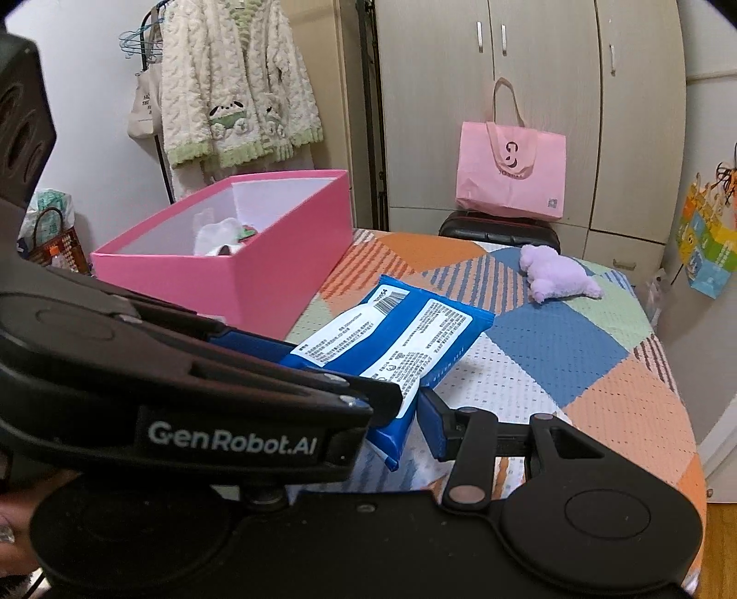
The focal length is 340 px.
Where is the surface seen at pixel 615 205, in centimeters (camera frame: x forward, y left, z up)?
(87.2, -83.8, 38.0)

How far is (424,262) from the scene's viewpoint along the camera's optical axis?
0.443m

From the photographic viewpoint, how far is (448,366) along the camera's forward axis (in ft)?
0.530

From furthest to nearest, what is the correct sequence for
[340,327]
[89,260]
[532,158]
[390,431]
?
[89,260]
[532,158]
[340,327]
[390,431]

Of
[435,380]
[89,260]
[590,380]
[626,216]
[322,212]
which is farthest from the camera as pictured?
[89,260]

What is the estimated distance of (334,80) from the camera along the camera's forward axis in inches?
40.39

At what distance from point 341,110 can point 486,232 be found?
0.704 meters

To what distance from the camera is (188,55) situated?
62.6 cm

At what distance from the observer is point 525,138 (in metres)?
0.807

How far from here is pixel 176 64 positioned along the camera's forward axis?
62.5 cm

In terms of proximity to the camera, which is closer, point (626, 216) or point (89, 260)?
point (626, 216)

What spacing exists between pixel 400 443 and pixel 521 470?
123 millimetres

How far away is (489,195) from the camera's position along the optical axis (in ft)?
2.875

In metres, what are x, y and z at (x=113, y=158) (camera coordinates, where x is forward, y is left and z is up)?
(1.021, 1.037, 0.664)

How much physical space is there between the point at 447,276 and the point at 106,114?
1472 millimetres

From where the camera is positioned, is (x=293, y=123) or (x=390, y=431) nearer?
(x=390, y=431)

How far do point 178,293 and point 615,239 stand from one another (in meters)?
1.258

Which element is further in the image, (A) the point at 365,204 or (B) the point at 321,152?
(A) the point at 365,204

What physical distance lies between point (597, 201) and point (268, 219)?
101.9 cm

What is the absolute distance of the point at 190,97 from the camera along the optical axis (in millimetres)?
682

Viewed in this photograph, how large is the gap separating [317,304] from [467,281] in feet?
0.588

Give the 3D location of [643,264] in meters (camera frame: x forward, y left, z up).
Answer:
(0.937, -1.021, 0.200)

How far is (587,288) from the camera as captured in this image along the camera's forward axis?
0.341 meters
